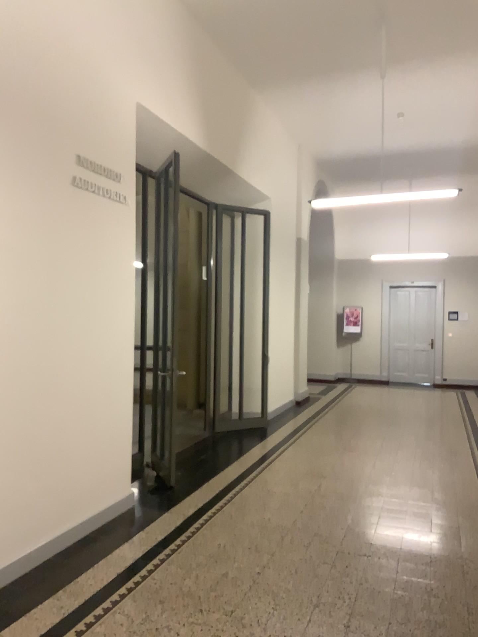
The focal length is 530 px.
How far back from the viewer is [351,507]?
14.4 ft

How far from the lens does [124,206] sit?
4.37m

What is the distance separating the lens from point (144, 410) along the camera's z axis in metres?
4.65

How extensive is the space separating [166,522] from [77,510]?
678mm

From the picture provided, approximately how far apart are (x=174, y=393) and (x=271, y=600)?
226cm

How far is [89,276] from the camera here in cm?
390

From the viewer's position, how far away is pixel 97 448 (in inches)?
159

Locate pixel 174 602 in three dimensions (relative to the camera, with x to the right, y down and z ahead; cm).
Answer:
(-35, 159, 293)

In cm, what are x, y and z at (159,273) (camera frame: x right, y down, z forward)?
(-68, -33, 465)

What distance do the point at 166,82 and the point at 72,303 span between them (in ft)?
8.13

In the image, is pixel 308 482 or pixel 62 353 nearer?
pixel 62 353

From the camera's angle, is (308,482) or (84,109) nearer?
(84,109)

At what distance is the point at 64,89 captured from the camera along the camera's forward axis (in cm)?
360

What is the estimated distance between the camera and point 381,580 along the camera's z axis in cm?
327

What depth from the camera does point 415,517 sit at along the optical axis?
424cm

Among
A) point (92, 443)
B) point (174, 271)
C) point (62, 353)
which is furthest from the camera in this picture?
point (174, 271)

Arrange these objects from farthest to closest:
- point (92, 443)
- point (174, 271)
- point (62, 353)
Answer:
point (174, 271), point (92, 443), point (62, 353)

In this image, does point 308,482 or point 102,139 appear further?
point 308,482

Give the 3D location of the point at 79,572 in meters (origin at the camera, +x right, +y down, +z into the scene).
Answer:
(-0.98, 1.61, 3.30)

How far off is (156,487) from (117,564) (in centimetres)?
130

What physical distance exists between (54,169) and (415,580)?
11.3 ft

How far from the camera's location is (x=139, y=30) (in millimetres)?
4512

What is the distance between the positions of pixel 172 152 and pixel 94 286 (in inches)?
65.2
